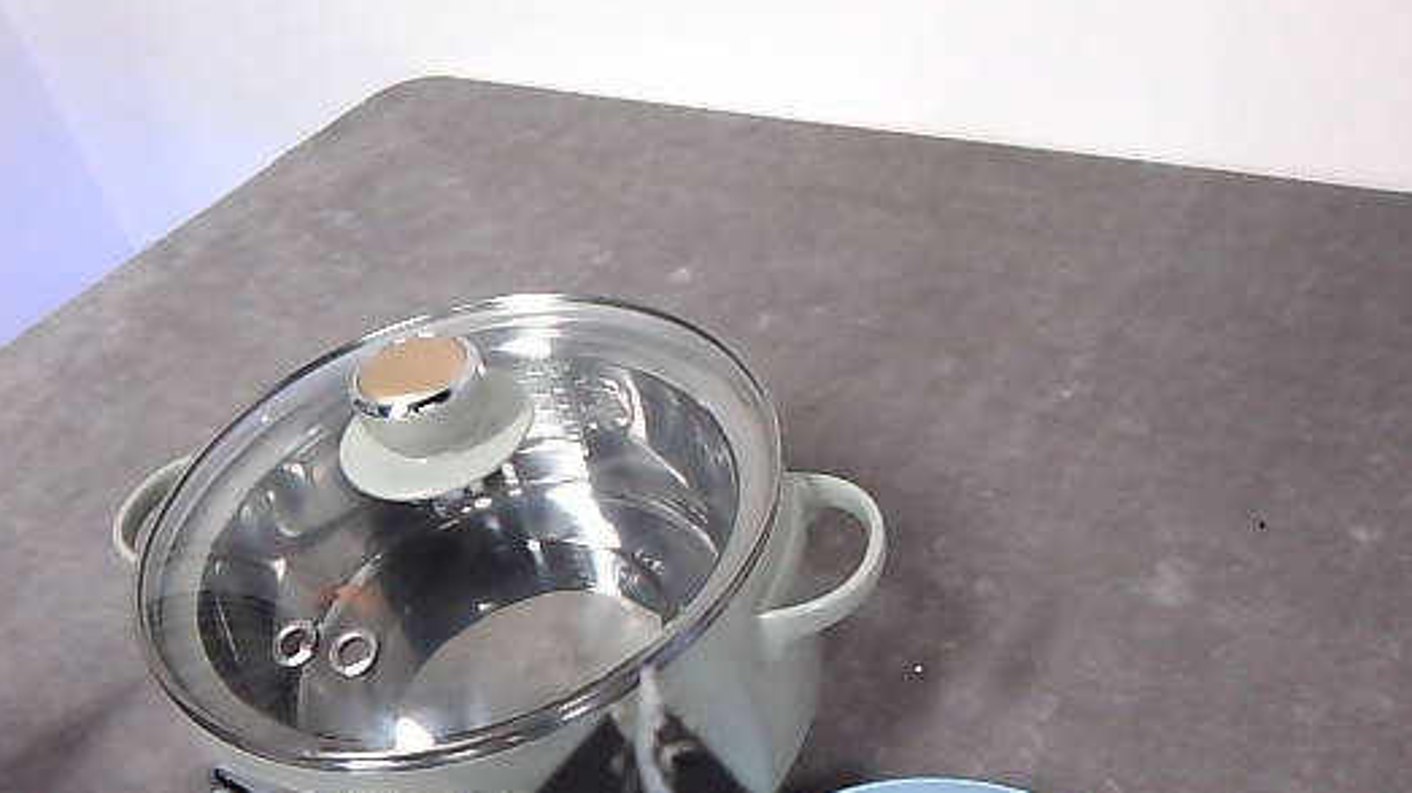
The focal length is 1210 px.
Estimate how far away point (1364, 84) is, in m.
0.670
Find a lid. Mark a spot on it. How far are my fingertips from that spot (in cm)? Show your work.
Where the fingertips would meet: at (641, 740), depth ≈ 13.4 cm
Lid: at (487, 511), depth ≈ 53.9 cm
Forward = object depth − fingertip depth = 53.9 − 13.4 = 40.5 cm
Right of the fingertips ≈ -6.9 cm
Down from the fingertips ≈ -2.4 cm
Distance = √(forward² + right² + down²) = √(40.5² + (-6.9)² + (-2.4)²) = 41.2 cm
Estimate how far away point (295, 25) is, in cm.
113.4
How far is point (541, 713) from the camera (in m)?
0.370
